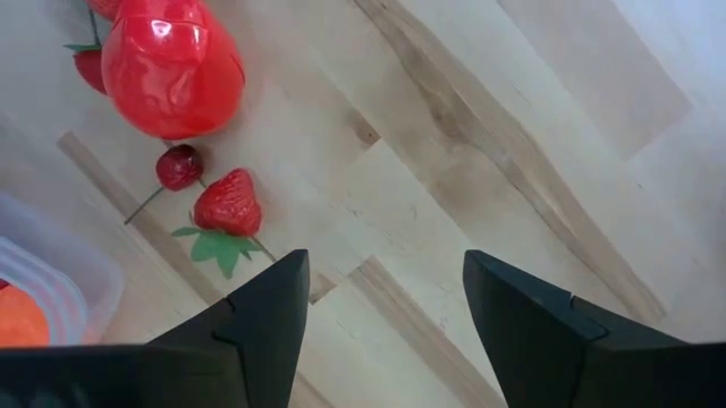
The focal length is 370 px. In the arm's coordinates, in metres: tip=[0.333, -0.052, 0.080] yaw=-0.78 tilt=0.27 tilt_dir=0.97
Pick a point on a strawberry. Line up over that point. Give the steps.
Strawberry: pixel (228, 204)
Spot straight below the gripper: (389, 221)
Gap right in the image ≈ -0.075 m
Gap up in the image ≈ 0.012 m
Image right, in the arm's axes = (cos(yaw), sin(yaw)) = (cos(-0.78), sin(-0.78)) = (0.711, -0.703)
Image up, in the arm's axes = (-sin(yaw), cos(yaw)) = (0.703, 0.711)
Move = gap right · image right + gap up · image up = -0.075 · (0.711, -0.703) + 0.012 · (0.703, 0.711) = (-0.045, 0.061) m
New position = tip + move = (0.333, -0.052) + (-0.045, 0.061) = (0.288, 0.009) m
Distance to move = √((-0.045)² + 0.061²) = 0.076 m
Already lined up (within 0.02 m)? 0.076 ≥ 0.02, so no
